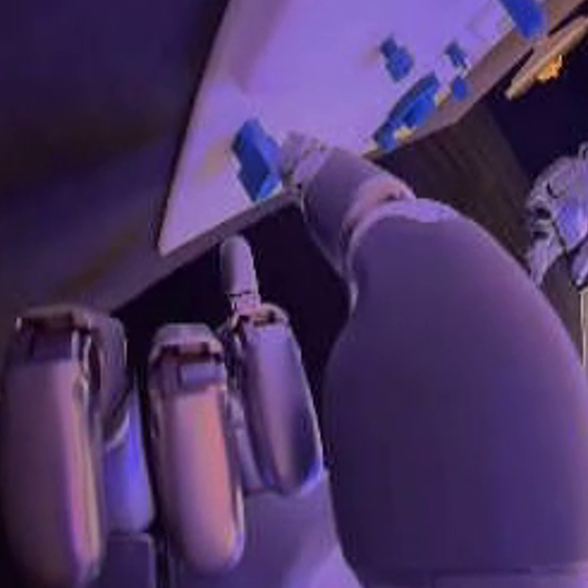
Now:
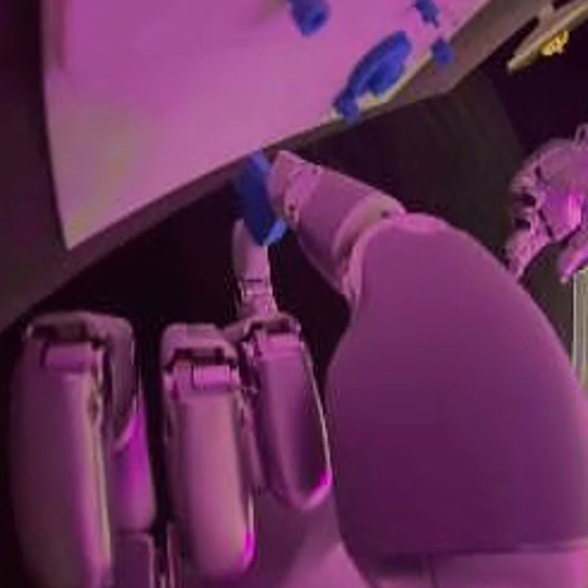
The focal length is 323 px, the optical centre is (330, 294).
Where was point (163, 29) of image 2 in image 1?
[308, 68]
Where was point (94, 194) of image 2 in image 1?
[198, 203]
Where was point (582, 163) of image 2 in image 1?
[587, 178]
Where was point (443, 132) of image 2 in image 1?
[449, 162]
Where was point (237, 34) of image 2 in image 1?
[341, 77]
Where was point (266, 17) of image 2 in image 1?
[361, 66]
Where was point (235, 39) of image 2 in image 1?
[338, 81]
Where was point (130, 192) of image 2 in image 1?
[220, 206]
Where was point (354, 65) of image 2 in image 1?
[395, 104]
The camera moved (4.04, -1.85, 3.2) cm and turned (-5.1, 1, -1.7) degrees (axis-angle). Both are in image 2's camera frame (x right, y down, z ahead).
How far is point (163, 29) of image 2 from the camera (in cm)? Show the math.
Match in image 1: (308, 68)
Lens distortion: too large to triangulate
Depth by eye ≈ 7.4 cm
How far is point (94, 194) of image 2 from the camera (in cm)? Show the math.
Match in image 1: (198, 203)
Lens distortion: too large to triangulate
Depth by eye ≈ 12.9 cm
